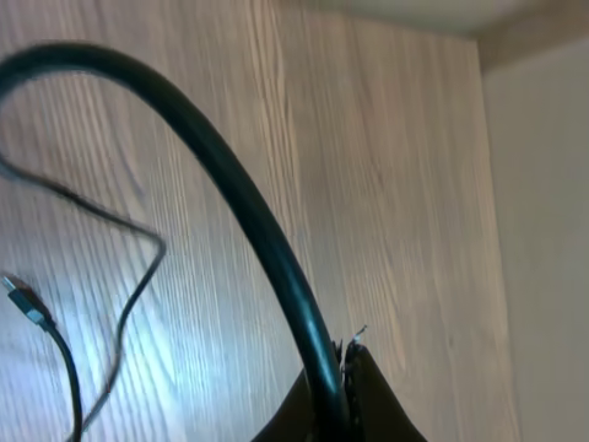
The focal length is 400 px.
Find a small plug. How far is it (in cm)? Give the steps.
Position in the image: (22, 295)
Edges: (1, 275), (52, 326)
Size in pixels = √((52 − 1)² + (326 − 275)²) = 72 px
Actual size ≈ 5.2 cm
Depth = focal length × actual size / size in pixels = 400 × 5.2 / 72 = 28.9 cm
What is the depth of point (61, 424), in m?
0.309
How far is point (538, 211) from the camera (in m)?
0.626
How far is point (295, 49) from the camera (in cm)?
44.4
